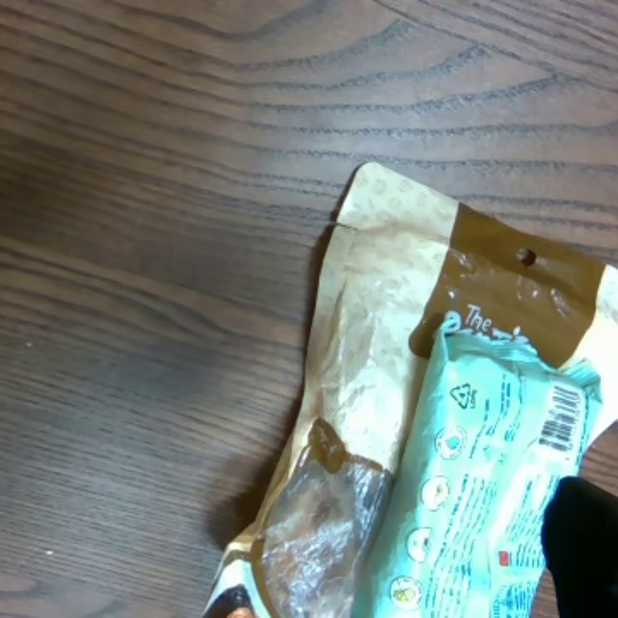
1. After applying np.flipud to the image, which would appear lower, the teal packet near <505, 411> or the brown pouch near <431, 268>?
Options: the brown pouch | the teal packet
the brown pouch
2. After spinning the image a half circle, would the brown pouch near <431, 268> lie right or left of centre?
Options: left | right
left
